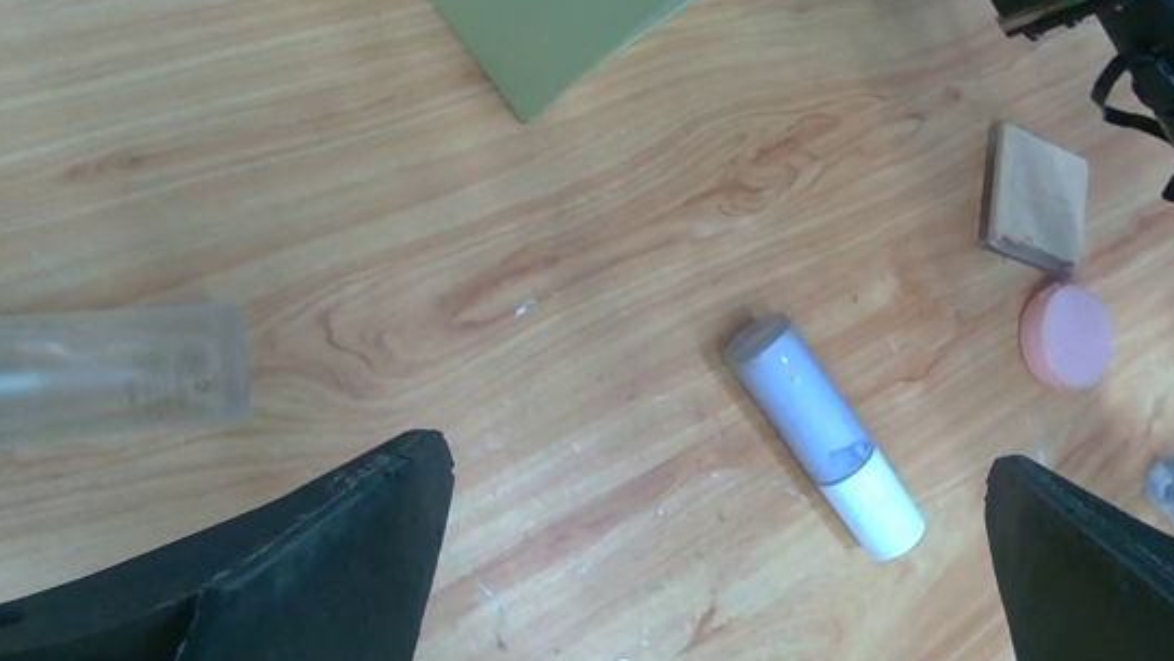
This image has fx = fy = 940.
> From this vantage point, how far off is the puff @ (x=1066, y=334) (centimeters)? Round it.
About 49 cm.
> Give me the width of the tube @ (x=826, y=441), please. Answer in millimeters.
About 32 mm, judging by the image.
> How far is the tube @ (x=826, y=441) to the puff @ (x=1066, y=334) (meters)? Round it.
0.17 m or so.
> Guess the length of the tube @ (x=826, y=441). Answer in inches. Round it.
About 5 in.
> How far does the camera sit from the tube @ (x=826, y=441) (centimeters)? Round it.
Estimated at 39 cm.
